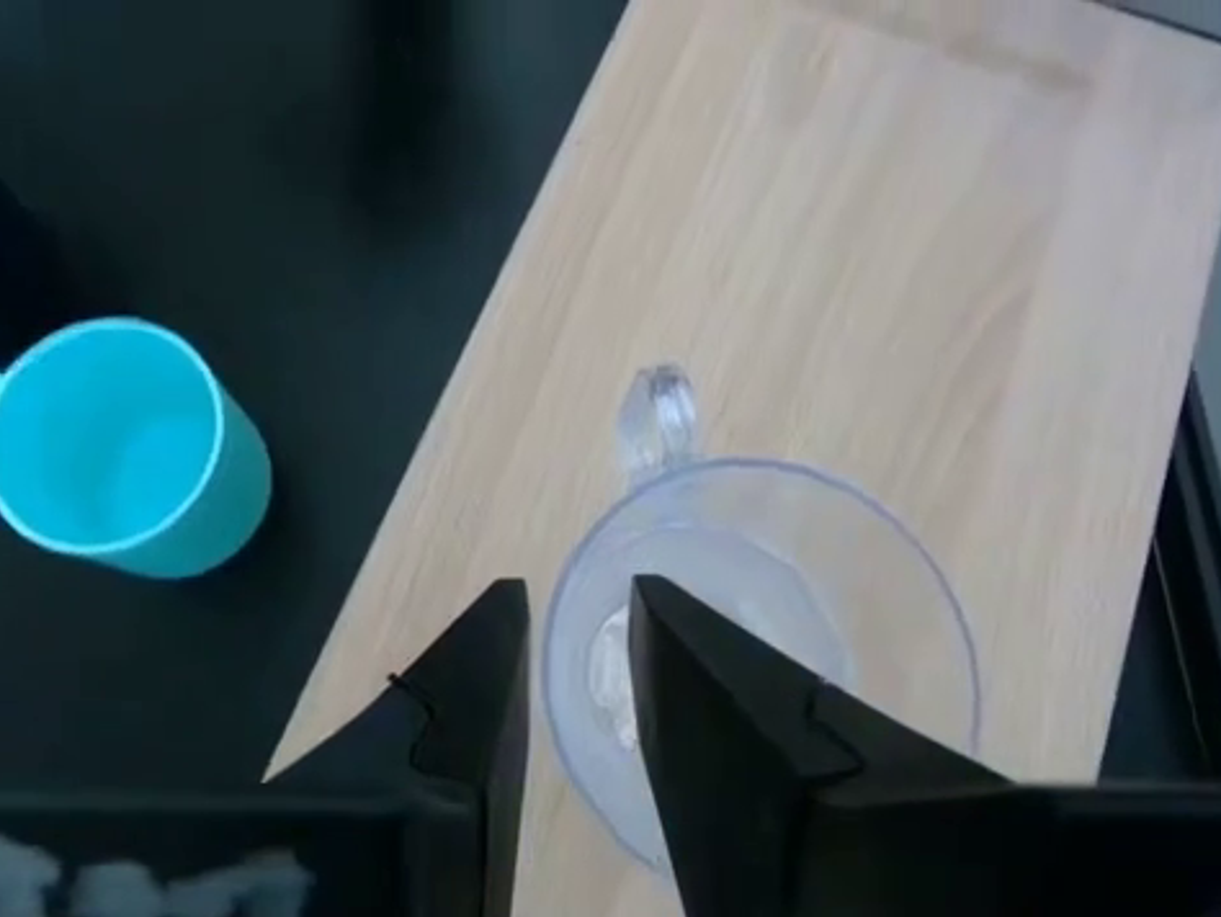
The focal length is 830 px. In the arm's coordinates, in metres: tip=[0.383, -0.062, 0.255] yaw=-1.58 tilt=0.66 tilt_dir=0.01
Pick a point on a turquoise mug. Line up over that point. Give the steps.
Turquoise mug: at (122, 459)
Where the gripper would land: (542, 667)
Gap right in the picture ≈ -0.180 m
Gap up in the picture ≈ 0.096 m
Picture right, in the arm's axes = (cos(yaw), sin(yaw)) = (cos(-1.58), sin(-1.58)) = (-0.009, -1.000)
Picture up, in the arm's axes = (-sin(yaw), cos(yaw)) = (1.000, -0.009)
Move = gap right * picture right + gap up * picture up = -0.180 * (-0.009, -1.000) + 0.096 * (1.000, -0.009) = (0.098, 0.179) m
New position = tip + move = (0.383, -0.062) + (0.098, 0.179) = (0.481, 0.117) m
Distance to move = sqrt(0.098^2 + 0.179^2) = 0.204 m
Already lined up (within 0.02 m)? 0.204 >= 0.02, so no
